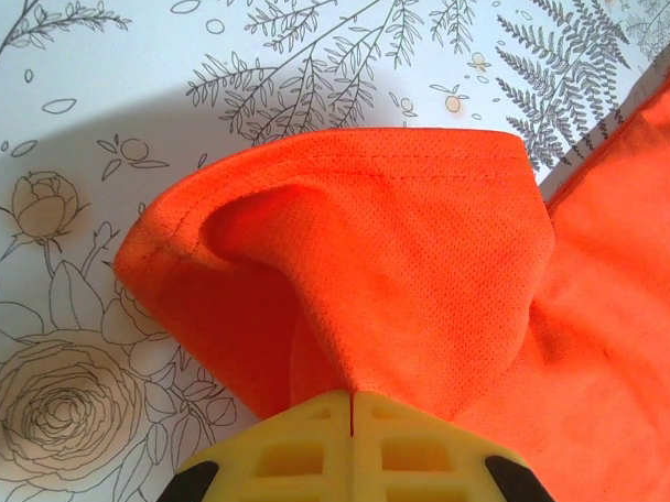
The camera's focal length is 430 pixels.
I'd like the distance from the camera to the spot at pixel (x=214, y=43). Roughly is fine. 15 cm
How much distance separates the camera from the spot at pixel (x=400, y=408)? Roughly is fine. 8 cm
Say the depth of the spot at pixel (x=398, y=45). Roughly is fine. 19 cm
Could you estimate how far the spot at pixel (x=262, y=299) is from the camera? Roughly is fine. 12 cm
How much extra depth does the spot at pixel (x=343, y=65) have over the spot at pixel (x=65, y=132)? Roughly is fine. 5 cm
From where this photo was taken, how far away is the spot at pixel (x=366, y=437)? Roughly is fine. 7 cm
How far do you reckon the spot at pixel (x=343, y=65) is from the spot at pixel (x=214, y=43)? Roughly is fine. 5 cm
